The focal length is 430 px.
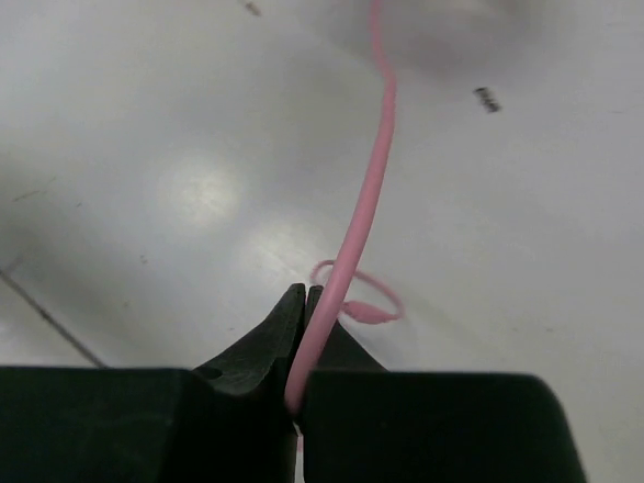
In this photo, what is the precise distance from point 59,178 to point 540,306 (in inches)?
16.97

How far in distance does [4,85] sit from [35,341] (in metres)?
0.253

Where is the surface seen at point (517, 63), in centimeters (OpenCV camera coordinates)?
(18.3, -16.7, 40.0)

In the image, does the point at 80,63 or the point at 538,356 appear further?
the point at 80,63

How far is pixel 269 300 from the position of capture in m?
0.355

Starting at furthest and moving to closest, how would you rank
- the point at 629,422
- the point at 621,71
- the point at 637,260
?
the point at 621,71 → the point at 637,260 → the point at 629,422

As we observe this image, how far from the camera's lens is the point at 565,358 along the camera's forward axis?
0.336 metres

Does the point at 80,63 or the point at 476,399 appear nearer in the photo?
the point at 476,399

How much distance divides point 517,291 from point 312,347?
12.09 inches

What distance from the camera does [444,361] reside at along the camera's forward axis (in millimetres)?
339

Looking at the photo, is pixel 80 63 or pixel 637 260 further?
pixel 80 63

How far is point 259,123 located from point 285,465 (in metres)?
0.359

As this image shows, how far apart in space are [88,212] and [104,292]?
75mm

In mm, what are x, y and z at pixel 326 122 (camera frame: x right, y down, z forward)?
(4, -108, 392)

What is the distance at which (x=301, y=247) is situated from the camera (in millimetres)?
365

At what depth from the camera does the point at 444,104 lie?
1.286 feet

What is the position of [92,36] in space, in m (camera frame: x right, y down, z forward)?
(-0.228, -0.203, 0.423)

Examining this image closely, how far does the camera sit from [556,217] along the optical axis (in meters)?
0.363

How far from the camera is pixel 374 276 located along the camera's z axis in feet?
1.172

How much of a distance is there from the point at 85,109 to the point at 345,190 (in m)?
0.258

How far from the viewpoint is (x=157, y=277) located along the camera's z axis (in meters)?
0.363

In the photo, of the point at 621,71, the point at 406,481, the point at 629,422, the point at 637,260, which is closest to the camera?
the point at 406,481

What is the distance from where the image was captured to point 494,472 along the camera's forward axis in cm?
2.9
